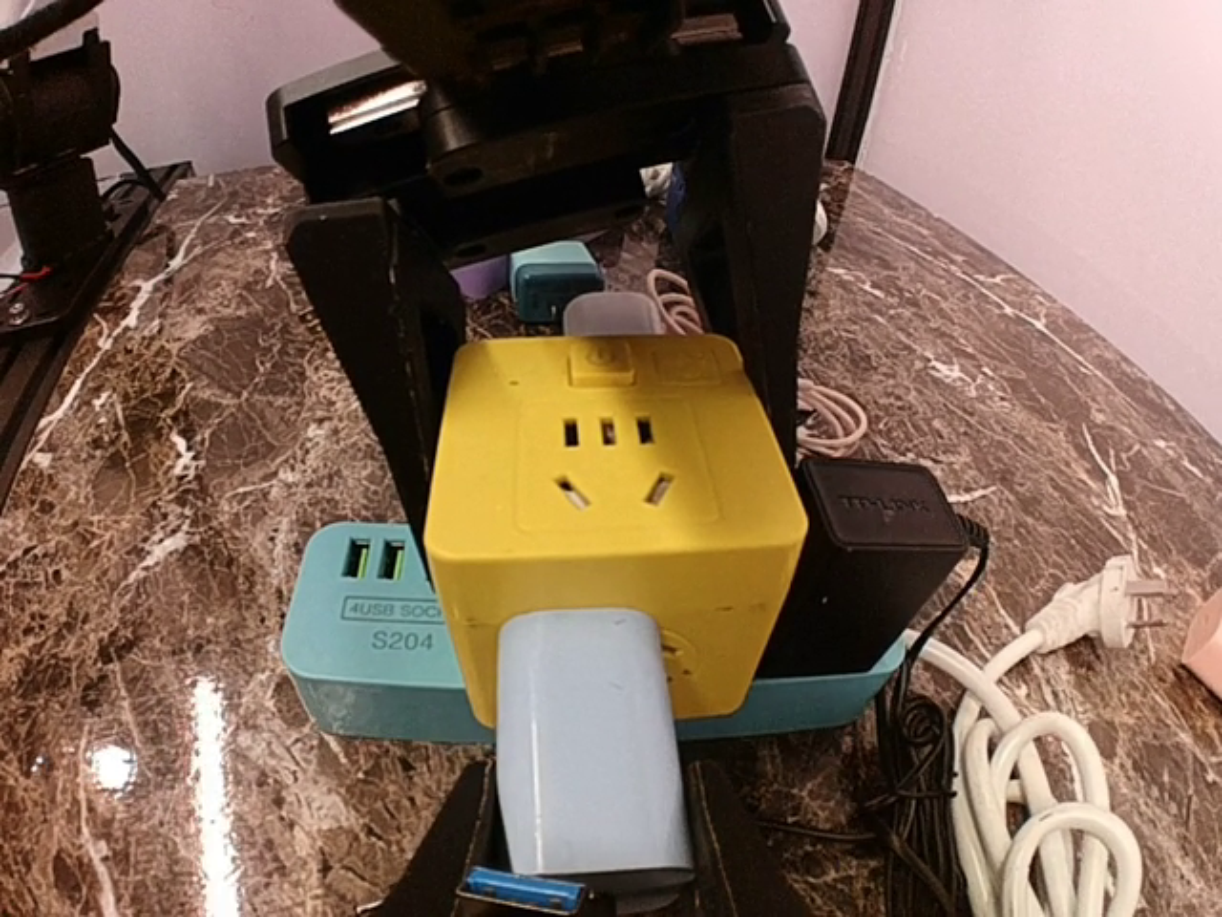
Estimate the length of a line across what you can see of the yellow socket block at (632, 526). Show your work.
Real span ≈ 5.7 cm
Opposite edges: (424, 535), (804, 520)
Span in the image = √((804 - 424)² + (535 - 520)²) = 380 px
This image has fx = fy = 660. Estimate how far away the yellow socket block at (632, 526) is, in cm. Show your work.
Depth = focal length × real span / span in the image = 660 × 5.7 / 380 = 9.9 cm
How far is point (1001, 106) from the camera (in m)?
0.49
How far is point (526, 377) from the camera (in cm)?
12.1
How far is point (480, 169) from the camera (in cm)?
9.8
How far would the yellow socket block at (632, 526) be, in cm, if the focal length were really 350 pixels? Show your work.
Depth = focal length × real span / span in the image = 350 × 5.7 / 380 = 5.2 cm
